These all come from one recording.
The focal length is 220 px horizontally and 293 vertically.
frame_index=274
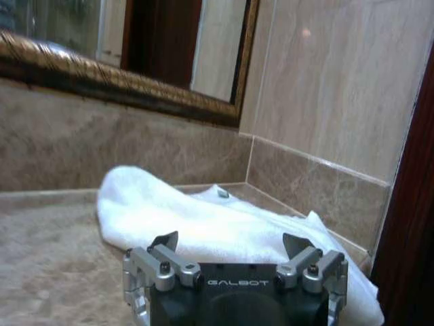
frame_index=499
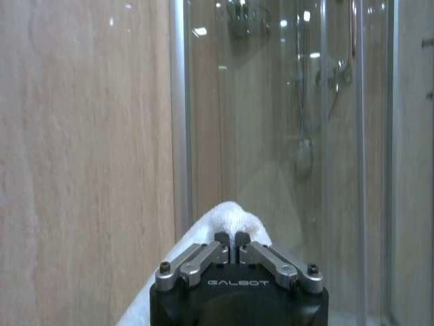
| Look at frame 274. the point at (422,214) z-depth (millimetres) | 403 |
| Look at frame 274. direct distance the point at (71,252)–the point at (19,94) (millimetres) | 193 |
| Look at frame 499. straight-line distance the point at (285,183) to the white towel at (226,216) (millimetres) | 382 |
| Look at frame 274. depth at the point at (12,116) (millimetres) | 302 |
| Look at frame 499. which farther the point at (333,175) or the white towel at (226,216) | point at (333,175) |
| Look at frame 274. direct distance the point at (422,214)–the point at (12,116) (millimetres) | 673 |
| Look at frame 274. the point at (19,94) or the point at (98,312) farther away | point at (19,94) |
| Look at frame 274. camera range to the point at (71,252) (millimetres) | 243 |
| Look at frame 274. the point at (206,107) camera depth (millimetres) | 518 |
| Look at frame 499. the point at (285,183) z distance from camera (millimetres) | 549 |
